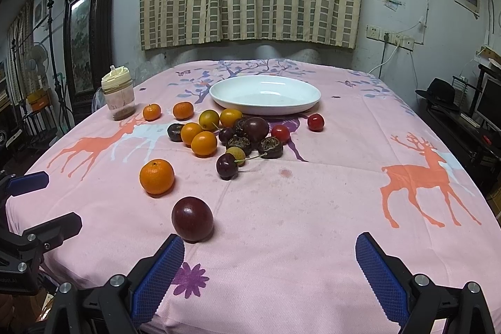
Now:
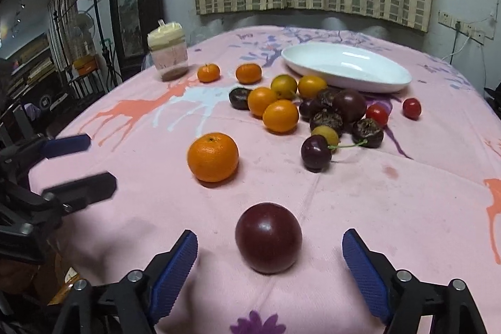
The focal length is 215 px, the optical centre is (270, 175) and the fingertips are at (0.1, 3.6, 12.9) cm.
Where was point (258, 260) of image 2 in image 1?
[185, 233]
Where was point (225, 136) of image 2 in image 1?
[164, 161]
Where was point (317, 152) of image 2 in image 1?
[226, 165]
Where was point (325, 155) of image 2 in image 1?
[233, 167]
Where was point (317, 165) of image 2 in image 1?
[227, 175]
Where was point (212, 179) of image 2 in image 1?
[157, 191]
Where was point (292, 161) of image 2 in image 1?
[211, 174]
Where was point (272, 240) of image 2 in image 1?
[192, 219]
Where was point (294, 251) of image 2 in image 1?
[208, 227]
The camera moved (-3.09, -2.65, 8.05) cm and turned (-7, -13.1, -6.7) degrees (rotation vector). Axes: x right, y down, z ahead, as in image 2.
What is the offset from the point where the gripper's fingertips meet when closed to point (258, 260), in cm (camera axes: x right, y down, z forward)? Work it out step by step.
Match in image 1: (185, 233)
Lens distortion: small
Corrected for the turn = (185, 233) rotated by (7, 13.1, 6.7) degrees = (235, 196)
Disparity in y = 196 − 260 = -64 px
Pixels from centre = 196 − 175 = 21 px
Depth = (focal length × move down − pixels from centre × move ahead) ÷ disparity = (215 × (-2.65) − 21 × 8.05) ÷ (-64) = (-569.75 − 169.05) ÷ (-64) = -738.8 ÷ (-64) = 11.5 cm
Right of the camera ≈ -0.7 cm
Down from the camera ≈ 4.8 cm
Offset = (right, down, depth) − fingertips = (-0.7, 4.8, 11.5) − (0.1, 3.6, 12.9) = (-0.8, 1.2, -1.4) cm
If I closed now, would that point be between the fingertips? yes
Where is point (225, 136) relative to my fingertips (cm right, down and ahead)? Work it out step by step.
Match in image 1: (164, 161)
Lens distortion: small
Corrected for the turn = (164, 161) rotated by (7, 13.1, 6.7) degrees = (222, 128)
Disparity in y = 128 − 136 = -8 px, too small to triangulate
Depth ≈ 17.8 cm
Right of the camera ≈ -3.9 cm
Down from the camera ≈ -3.3 cm
Offset = (right, down, depth) − fingertips = (-3.9, -3.3, 17.8) − (0.1, 3.6, 12.9) = (-4.0, -6.9, 4.9) cm
If I closed now, would that point be between the fingertips? no
